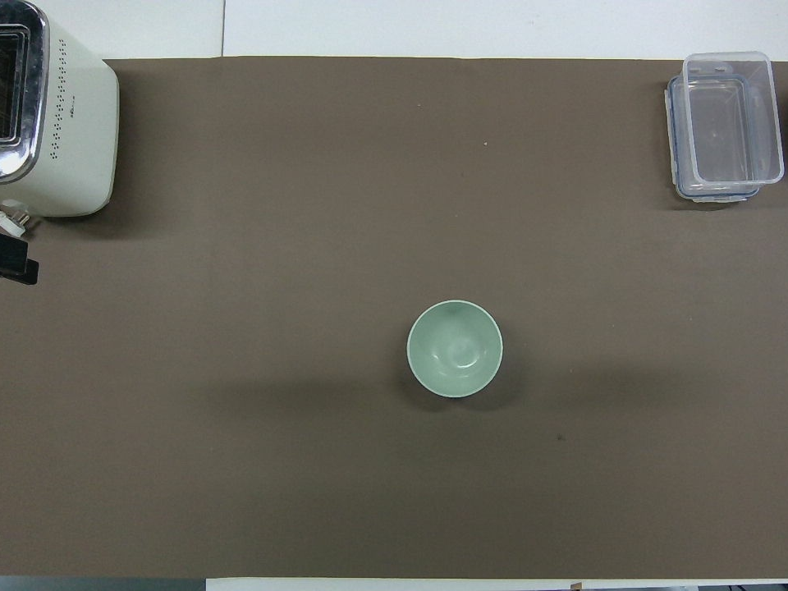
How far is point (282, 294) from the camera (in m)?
0.86
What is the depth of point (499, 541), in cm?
81.7
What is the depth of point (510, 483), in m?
0.83
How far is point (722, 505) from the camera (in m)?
0.82
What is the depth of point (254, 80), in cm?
89.4
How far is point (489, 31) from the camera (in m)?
0.91
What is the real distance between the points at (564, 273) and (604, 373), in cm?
16.3
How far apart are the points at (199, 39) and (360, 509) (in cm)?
78.5
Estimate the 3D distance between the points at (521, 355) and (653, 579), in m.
0.37
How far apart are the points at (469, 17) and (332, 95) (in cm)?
25.9
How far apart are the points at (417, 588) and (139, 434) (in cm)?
47.0
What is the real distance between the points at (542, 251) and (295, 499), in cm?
52.1
